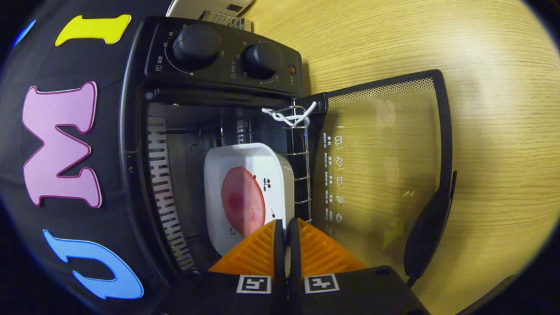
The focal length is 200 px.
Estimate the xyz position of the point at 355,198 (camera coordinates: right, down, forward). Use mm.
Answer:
(68, 45, 169)

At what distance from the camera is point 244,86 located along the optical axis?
0.141 meters

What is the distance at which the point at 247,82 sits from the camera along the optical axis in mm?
141

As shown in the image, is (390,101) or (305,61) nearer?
(390,101)

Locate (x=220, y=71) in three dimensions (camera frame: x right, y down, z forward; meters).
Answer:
(-0.044, -0.070, 0.127)

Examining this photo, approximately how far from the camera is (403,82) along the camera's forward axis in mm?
125

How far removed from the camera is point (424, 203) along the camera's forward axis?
12.1 cm

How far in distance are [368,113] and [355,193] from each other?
3.24 inches

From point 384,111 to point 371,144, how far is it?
0.110 feet

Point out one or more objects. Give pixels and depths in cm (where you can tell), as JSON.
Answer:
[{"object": "glass door", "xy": [382, 158]}, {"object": "white dish", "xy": [252, 171]}, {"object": "black toaster oven", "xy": [222, 72], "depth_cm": 12.7}, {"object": "wire rack", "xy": [301, 158]}, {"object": "wooden table", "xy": [443, 23]}]

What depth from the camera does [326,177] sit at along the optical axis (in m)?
0.188

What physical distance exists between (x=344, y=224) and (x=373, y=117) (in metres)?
0.119

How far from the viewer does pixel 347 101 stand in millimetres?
165

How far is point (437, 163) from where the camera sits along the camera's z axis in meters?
0.113

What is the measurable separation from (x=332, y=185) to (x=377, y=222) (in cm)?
6.0

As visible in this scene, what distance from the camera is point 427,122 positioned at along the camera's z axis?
0.116m

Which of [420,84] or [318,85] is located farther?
[318,85]
